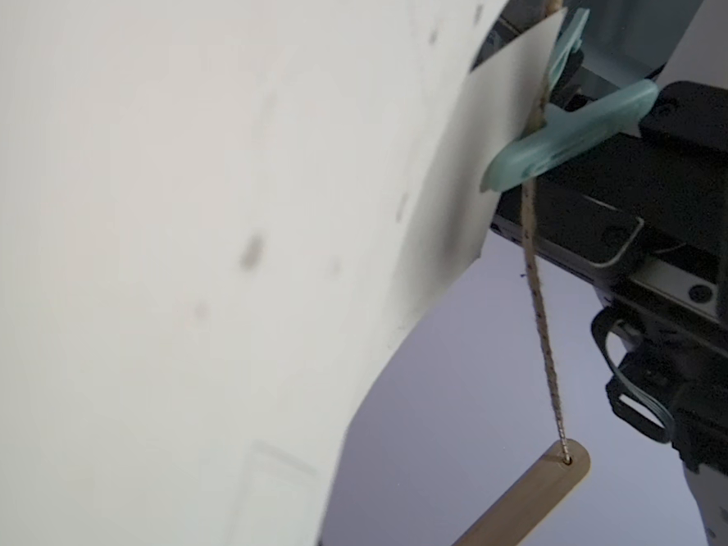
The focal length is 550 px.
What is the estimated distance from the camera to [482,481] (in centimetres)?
80.5

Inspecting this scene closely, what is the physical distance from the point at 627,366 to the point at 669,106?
0.564ft

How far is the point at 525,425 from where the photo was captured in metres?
0.827

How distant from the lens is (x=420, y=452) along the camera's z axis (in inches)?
32.20

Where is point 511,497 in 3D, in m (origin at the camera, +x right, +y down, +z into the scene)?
(0.097, 0.144, 0.432)

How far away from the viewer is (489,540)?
0.424 meters

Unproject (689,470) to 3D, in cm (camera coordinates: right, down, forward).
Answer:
(14.9, 8.5, 30.7)

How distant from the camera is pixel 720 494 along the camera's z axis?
11.84 inches

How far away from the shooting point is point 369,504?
795mm

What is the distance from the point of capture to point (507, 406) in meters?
0.836

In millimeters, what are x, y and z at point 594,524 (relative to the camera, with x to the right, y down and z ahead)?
(270, 282, 777)

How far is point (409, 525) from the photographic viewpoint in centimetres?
78.7

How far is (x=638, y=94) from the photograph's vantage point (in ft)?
0.552
